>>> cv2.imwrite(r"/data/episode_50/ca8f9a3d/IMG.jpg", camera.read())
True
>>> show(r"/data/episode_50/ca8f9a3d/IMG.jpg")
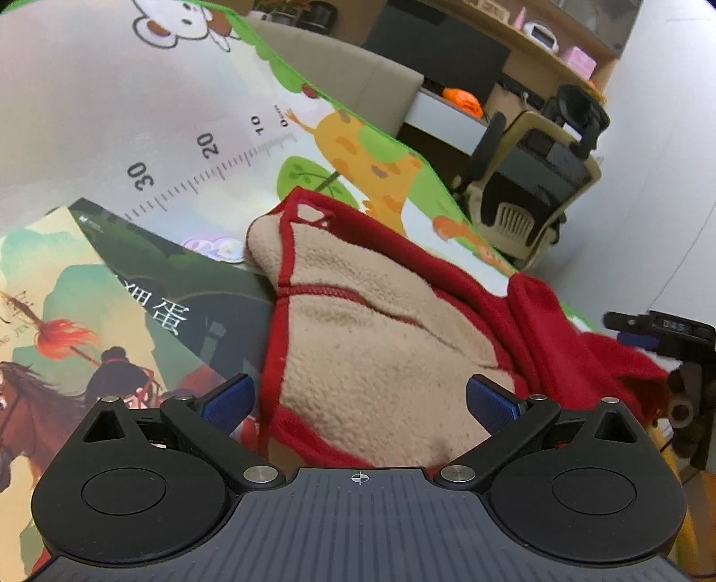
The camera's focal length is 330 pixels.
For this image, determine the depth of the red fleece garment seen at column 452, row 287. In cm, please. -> 34.8 cm
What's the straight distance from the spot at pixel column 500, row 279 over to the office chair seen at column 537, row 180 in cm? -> 71.9 cm
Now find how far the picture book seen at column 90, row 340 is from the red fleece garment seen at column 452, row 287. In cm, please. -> 32.7 cm
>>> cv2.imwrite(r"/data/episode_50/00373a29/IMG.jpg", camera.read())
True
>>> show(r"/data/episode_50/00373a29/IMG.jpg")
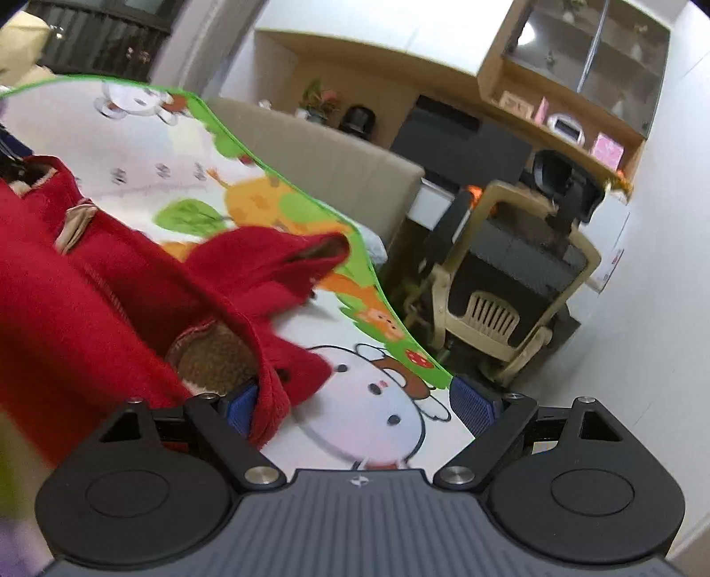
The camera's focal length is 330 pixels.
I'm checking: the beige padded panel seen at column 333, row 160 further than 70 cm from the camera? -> yes
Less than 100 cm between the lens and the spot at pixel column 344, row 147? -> no
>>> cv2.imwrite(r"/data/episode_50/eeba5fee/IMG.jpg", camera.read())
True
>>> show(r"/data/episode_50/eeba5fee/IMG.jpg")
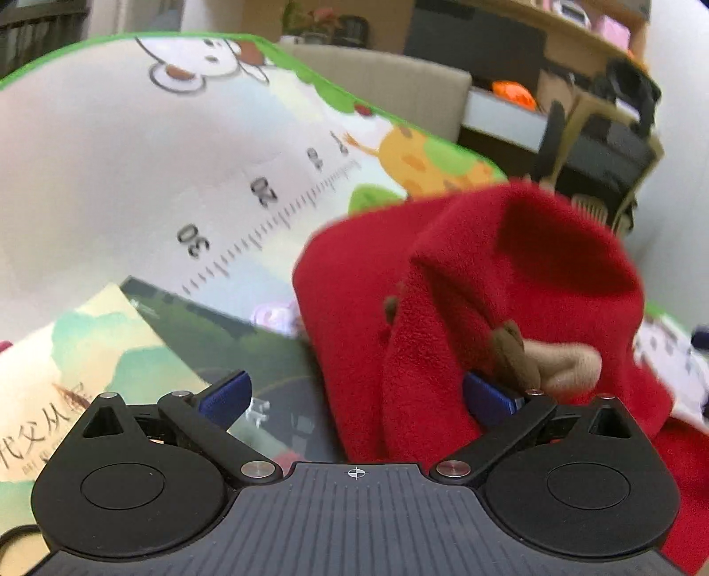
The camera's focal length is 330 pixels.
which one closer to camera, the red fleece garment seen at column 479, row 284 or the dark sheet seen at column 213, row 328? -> the red fleece garment
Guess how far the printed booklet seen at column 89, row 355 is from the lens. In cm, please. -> 15.5 cm
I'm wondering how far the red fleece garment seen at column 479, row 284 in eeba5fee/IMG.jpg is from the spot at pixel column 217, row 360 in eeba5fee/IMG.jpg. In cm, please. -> 16.1 cm
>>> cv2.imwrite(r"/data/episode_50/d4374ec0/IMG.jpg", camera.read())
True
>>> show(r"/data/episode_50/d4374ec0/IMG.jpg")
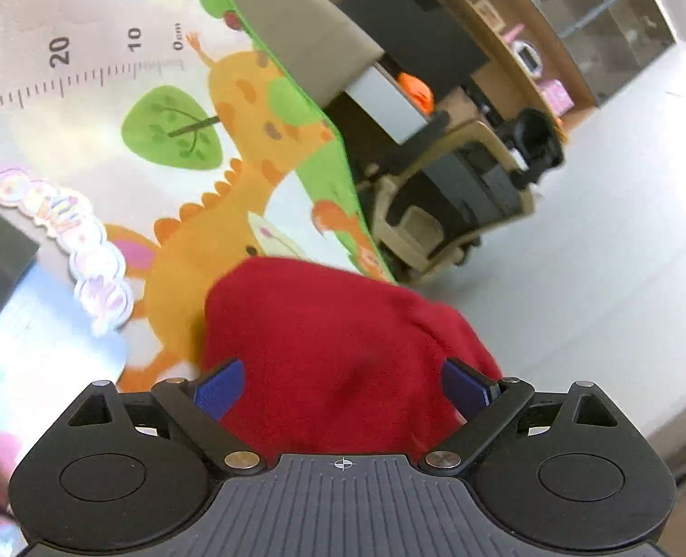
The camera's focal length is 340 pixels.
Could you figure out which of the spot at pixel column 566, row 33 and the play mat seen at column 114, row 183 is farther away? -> the spot at pixel column 566, row 33
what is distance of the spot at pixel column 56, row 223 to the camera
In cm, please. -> 16.9 cm
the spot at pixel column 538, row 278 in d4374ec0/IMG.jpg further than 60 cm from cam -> yes
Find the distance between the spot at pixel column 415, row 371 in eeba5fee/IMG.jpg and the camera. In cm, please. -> 12.5 cm
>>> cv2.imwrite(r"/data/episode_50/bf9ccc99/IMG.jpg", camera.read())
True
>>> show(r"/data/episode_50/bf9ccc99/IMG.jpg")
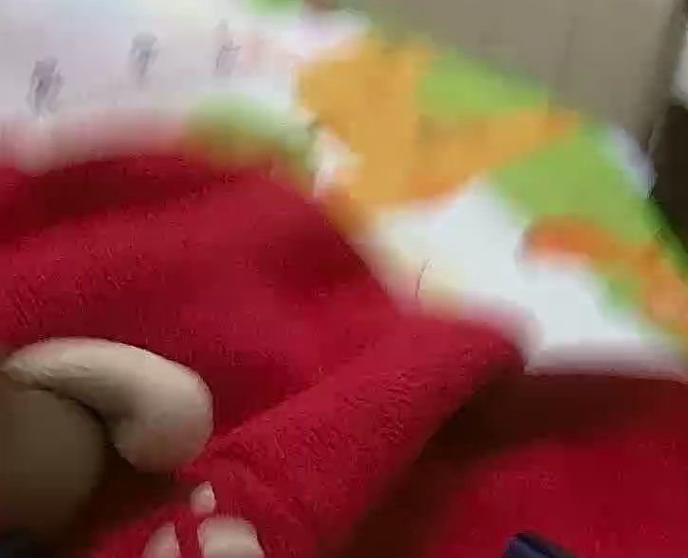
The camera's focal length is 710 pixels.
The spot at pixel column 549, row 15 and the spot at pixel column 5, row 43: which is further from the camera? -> the spot at pixel column 549, row 15
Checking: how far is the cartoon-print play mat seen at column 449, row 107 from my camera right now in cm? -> 75.7 cm
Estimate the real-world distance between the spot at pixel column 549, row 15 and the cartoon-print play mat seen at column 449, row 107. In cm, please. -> 72.0 cm
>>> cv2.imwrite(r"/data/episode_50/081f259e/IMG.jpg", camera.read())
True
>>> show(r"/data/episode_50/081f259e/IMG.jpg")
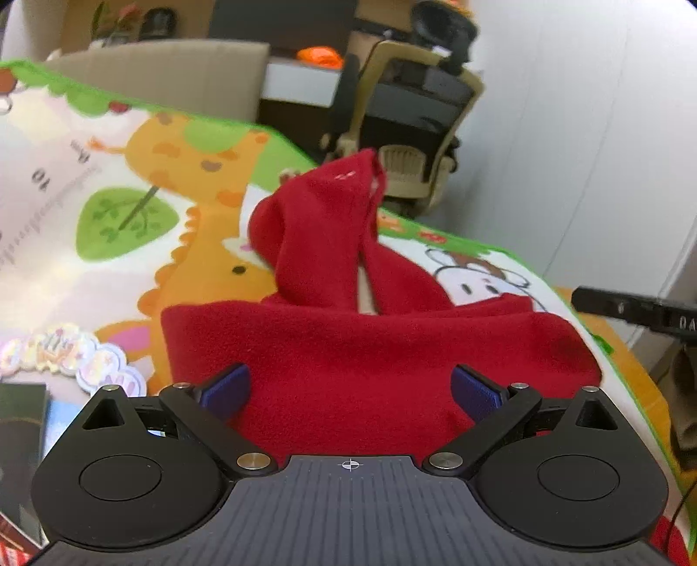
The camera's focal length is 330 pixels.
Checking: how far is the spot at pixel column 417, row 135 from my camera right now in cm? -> 103.3 cm
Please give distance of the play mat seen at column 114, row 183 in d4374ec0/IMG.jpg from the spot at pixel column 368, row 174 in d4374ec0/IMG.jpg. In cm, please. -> 81.9 cm
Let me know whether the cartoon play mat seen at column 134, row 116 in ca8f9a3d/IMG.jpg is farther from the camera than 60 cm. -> no
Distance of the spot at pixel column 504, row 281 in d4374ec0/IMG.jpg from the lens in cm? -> 125.3 cm
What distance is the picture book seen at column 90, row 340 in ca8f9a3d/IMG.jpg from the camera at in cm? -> 14.2 cm
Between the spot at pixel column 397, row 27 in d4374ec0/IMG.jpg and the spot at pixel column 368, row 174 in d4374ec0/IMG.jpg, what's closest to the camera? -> the spot at pixel column 368, row 174 in d4374ec0/IMG.jpg
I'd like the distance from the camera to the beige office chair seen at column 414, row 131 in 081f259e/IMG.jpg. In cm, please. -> 101.9 cm
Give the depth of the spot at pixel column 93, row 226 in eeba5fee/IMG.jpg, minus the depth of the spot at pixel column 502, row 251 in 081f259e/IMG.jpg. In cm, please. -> -37.2 cm
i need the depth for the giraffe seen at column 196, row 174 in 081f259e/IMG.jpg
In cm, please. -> 45.4 cm
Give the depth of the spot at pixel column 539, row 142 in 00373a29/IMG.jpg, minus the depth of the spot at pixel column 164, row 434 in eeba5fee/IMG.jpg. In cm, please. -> 133.8 cm
